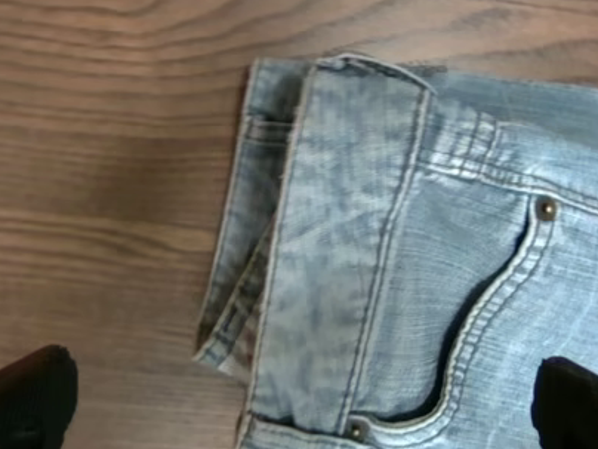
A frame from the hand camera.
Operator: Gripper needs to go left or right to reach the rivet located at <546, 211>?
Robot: Right
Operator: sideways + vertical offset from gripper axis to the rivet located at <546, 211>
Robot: 11.4cm to the right, then 3.0cm down
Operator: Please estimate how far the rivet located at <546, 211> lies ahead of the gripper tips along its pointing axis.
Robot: 13.2cm
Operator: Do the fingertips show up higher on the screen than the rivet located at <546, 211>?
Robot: No
